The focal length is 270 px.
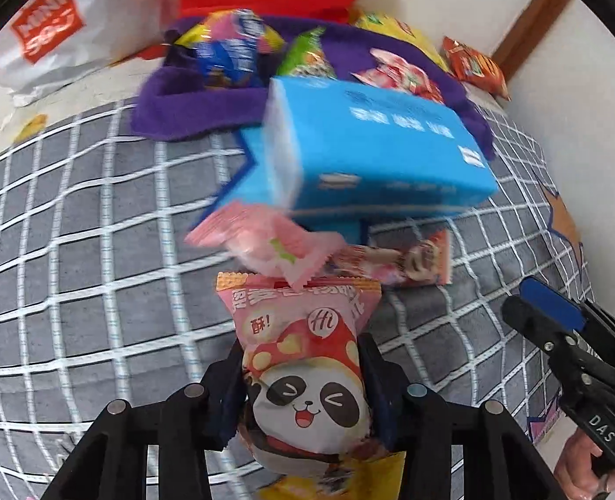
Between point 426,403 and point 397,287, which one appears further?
point 397,287

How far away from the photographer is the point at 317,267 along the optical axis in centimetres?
11.3

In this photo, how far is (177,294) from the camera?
13.4 cm

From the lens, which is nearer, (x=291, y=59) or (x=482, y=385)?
(x=482, y=385)

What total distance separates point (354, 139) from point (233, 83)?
11.2cm

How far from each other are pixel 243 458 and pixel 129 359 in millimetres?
79

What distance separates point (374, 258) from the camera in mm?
147

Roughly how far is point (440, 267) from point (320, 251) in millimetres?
94

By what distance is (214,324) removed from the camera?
13.2 centimetres

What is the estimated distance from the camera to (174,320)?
0.128 meters

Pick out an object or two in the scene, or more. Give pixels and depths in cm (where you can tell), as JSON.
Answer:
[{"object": "pink wrapper", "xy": [266, 238], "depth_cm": 11.1}, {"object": "orange-pink pack", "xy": [397, 264], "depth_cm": 15.1}, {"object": "white shopping bag", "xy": [60, 32]}, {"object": "panda", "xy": [309, 387], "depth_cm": 7.6}, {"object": "blue box", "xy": [375, 150], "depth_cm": 13.1}, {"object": "grey checked bedspread", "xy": [68, 273]}]

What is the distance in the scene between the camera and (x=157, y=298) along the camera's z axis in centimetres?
13.0

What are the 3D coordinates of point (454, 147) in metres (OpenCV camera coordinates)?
(0.098, -0.070, 0.153)

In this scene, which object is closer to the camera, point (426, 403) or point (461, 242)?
point (426, 403)

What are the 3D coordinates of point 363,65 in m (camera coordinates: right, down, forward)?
(0.070, -0.233, 0.274)

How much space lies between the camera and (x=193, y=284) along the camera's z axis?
0.453ft

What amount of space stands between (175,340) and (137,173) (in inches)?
4.59

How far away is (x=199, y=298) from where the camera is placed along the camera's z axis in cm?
13.6
